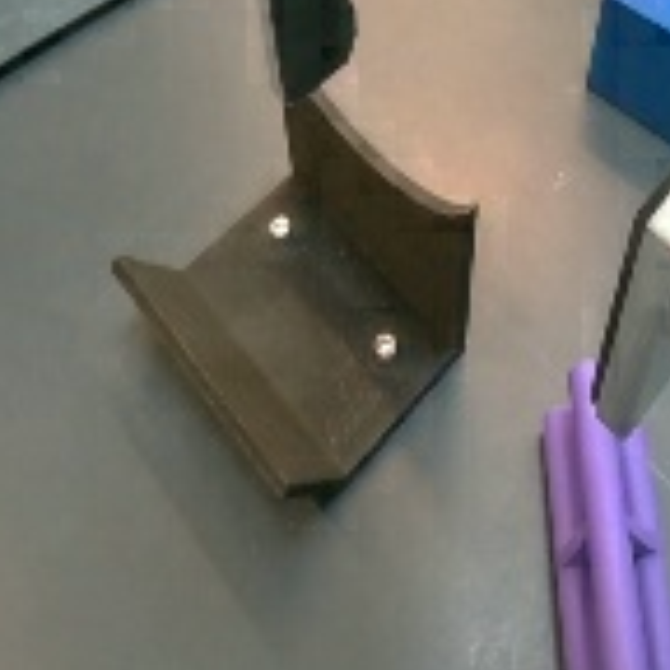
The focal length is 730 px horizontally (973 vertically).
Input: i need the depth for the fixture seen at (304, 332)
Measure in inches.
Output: About 13.5 inches.
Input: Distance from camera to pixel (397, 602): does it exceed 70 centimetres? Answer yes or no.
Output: No
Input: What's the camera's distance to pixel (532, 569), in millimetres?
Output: I'd estimate 290 millimetres.
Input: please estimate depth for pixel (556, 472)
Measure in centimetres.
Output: Around 29.3 centimetres.
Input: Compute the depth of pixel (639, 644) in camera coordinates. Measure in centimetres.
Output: That's 23.3 centimetres.
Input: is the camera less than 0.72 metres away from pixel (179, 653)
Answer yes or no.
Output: Yes
